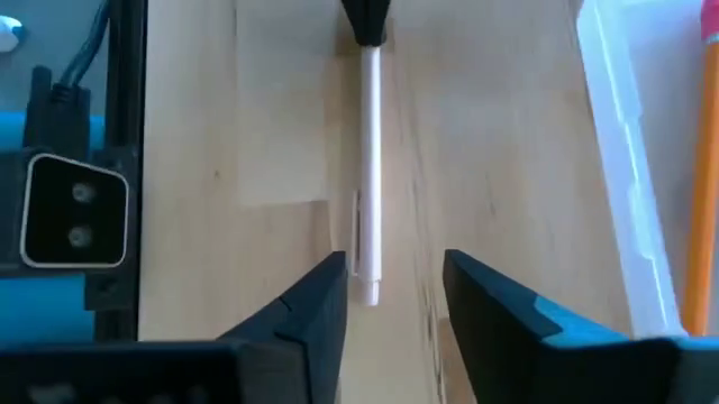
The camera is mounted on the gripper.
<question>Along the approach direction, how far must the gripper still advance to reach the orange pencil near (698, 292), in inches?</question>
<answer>1.1</answer>
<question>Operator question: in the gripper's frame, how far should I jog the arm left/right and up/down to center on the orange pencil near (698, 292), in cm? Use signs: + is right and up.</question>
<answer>(12.3, -2.9)</answer>
